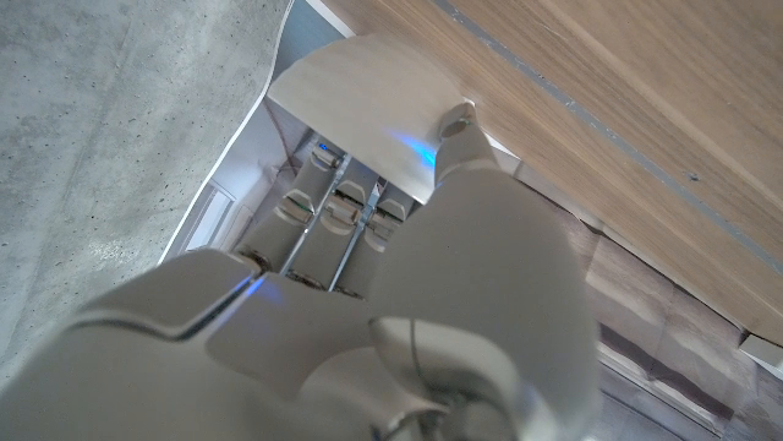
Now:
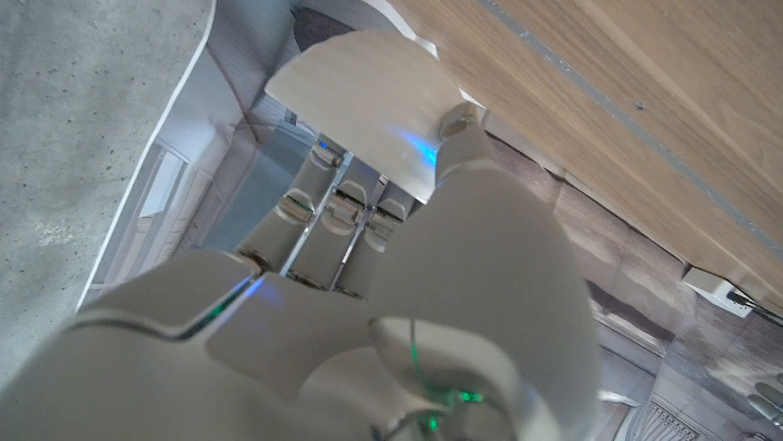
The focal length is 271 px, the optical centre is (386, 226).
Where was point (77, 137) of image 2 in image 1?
[141, 174]
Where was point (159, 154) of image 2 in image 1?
[210, 194]
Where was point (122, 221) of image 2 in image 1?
[171, 253]
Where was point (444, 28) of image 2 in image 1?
[483, 89]
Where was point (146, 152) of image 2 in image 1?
[200, 191]
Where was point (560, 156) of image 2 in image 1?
[597, 208]
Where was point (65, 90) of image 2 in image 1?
[139, 135]
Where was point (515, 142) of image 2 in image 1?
[550, 193]
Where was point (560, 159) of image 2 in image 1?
[597, 212]
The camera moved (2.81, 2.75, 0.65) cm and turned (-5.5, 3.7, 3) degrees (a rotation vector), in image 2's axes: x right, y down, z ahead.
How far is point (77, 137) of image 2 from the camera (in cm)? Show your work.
Match in image 1: (141, 174)
Lens distortion: small
Without the rotation = (141, 174) rotated by (5.5, -3.7, -3) degrees = (98, 157)
Disparity in x = 98 - 77 = 21 px
Pixels from centre = 98 - 386 = -288 px
Depth = (focal length · move right - pixels from centre · move ahead) / disparity = (271 · 2.81 - (-288) · 0.65) / 21 = (761.51 - (-187.2)) / 21 = 948.71 / 21 = 45.2 cm
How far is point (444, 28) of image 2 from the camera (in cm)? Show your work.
Match in image 1: (483, 89)
Lens distortion: small, but non-square pixels can throw off triangulation
Depth ≈ 38.7 cm
